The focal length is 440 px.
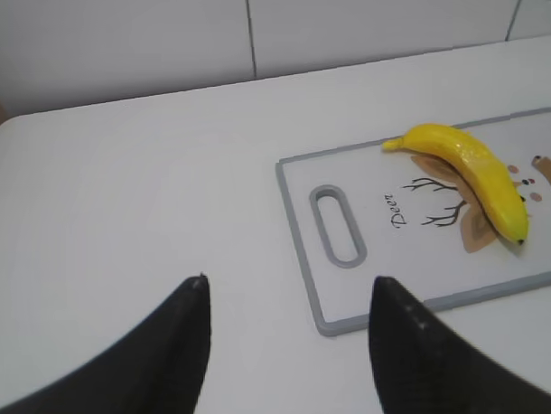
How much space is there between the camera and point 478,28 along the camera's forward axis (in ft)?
2.190

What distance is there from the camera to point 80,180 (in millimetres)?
564

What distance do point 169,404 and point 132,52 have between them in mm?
643

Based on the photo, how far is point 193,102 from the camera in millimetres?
650

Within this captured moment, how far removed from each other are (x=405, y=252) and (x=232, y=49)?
1.316 ft

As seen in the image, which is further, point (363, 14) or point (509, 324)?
point (363, 14)

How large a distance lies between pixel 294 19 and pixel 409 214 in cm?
34.1

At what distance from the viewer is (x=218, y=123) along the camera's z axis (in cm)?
61.2

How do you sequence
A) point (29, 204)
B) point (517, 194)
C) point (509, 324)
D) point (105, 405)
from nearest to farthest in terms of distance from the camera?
point (105, 405)
point (509, 324)
point (517, 194)
point (29, 204)

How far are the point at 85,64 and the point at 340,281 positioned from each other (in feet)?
1.620

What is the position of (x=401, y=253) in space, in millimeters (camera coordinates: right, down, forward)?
(124, 46, 438)

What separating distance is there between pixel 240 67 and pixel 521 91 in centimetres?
39.8

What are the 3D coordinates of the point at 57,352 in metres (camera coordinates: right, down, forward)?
(-0.199, 0.133, 0.415)

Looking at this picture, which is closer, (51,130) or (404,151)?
(404,151)

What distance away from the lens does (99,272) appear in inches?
18.44

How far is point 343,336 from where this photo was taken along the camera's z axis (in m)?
0.397

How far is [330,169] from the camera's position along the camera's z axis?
0.525m

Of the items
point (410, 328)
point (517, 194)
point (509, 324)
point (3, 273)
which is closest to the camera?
point (410, 328)

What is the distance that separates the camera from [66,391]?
0.069 metres

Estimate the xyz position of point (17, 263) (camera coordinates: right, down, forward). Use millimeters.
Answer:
(-277, 60, 488)

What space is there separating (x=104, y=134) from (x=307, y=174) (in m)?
0.300

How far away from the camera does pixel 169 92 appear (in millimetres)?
696
